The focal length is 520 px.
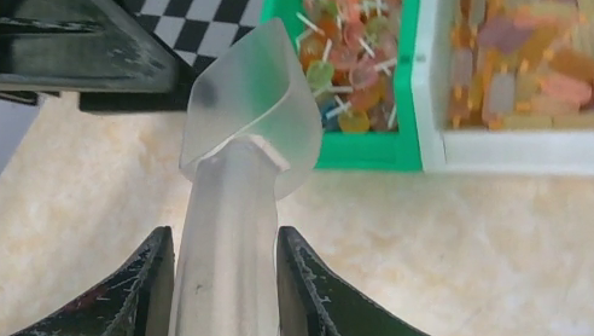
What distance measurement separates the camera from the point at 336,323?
0.270 feet

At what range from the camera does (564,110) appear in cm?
33.9

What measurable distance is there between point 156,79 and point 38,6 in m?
0.054

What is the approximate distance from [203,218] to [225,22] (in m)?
0.383

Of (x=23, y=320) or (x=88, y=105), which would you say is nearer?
(x=88, y=105)

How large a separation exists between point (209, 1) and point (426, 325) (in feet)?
1.175

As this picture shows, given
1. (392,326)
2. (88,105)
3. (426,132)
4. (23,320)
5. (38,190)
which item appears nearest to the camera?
(392,326)

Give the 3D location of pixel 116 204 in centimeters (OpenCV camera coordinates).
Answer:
(-18.3, 3.7, 51.4)

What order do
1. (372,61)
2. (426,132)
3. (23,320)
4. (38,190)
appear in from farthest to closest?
(38,190) → (23,320) → (372,61) → (426,132)

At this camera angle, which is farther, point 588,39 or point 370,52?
point 370,52

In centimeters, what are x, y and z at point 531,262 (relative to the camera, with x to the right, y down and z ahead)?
(14.4, 5.9, 33.9)

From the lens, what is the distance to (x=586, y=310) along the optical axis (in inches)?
12.55

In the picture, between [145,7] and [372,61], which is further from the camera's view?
[145,7]

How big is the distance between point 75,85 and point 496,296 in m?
0.280

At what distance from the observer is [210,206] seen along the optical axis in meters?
0.150

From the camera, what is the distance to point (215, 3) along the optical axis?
511 millimetres

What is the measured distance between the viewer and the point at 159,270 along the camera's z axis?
10.3cm

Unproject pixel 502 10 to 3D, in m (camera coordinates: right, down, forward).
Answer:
(0.141, -0.109, 0.375)

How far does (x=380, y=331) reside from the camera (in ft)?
0.260

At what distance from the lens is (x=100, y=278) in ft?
1.615

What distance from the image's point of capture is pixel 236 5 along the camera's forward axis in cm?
49.5

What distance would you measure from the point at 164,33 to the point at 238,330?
460mm

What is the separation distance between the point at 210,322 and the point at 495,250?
0.270 meters
